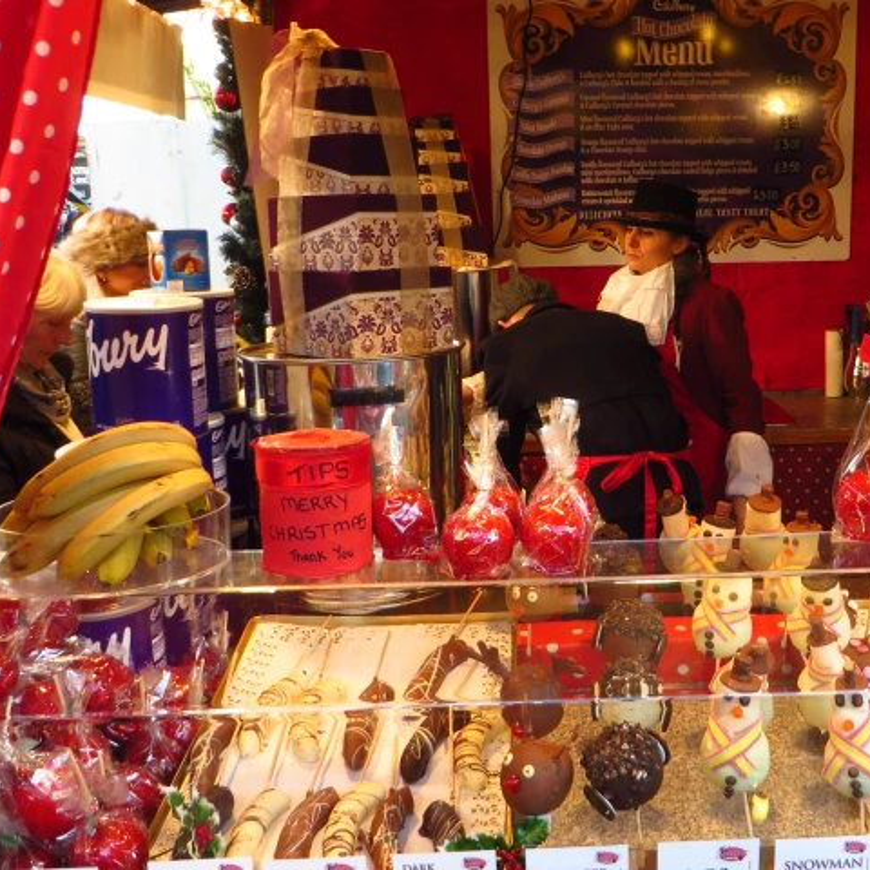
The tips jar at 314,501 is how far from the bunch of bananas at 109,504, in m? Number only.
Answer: 0.20
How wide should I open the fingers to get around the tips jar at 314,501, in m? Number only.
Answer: 0.11
